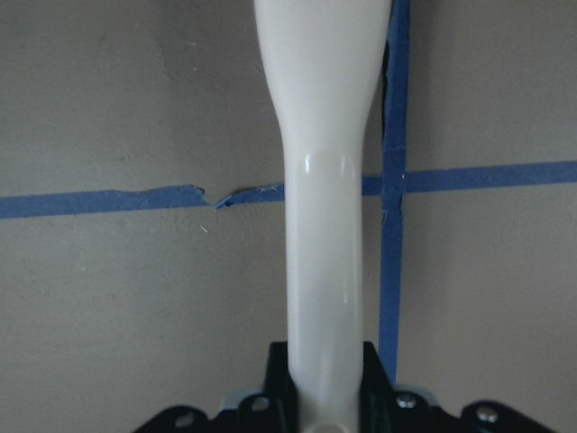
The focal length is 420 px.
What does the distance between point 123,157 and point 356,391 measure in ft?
0.43

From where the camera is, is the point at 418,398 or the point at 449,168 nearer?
the point at 418,398

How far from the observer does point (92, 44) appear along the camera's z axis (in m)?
0.16

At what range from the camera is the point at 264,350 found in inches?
8.44

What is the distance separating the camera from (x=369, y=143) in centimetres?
17.6

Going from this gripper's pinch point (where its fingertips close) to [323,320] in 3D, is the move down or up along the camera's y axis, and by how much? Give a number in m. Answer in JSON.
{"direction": "up", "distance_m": 0.028}

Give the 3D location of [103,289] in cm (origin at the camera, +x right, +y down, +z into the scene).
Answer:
(-9.1, 3.6, 20.0)

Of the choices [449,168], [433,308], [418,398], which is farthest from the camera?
[433,308]

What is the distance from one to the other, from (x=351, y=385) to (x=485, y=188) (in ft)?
0.36

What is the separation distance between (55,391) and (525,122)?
0.27m

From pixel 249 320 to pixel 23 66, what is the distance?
0.481 feet

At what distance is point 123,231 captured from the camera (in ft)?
0.62

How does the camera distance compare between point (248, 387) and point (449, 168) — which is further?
point (248, 387)

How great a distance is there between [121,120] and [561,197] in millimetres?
194

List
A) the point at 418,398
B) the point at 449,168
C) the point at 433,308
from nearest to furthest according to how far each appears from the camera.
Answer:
the point at 418,398, the point at 449,168, the point at 433,308

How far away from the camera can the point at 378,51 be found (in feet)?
0.39

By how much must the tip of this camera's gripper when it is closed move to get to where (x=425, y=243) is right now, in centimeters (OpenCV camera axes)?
(5.0, -4.6, 3.4)

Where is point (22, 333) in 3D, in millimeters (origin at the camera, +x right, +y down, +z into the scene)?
(-136, 60, 208)

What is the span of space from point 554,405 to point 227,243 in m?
0.20

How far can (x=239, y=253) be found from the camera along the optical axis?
0.19m

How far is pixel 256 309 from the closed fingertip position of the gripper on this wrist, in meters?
0.06

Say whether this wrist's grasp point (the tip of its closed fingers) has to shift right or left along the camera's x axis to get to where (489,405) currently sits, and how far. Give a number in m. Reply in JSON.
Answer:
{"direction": "right", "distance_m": 0.039}

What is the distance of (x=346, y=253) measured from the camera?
0.12m

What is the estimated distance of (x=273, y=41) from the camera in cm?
11.8

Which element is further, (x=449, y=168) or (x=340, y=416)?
(x=449, y=168)

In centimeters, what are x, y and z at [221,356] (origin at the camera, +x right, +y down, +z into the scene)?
(-3.7, 7.4, 21.5)

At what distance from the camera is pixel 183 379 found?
220mm
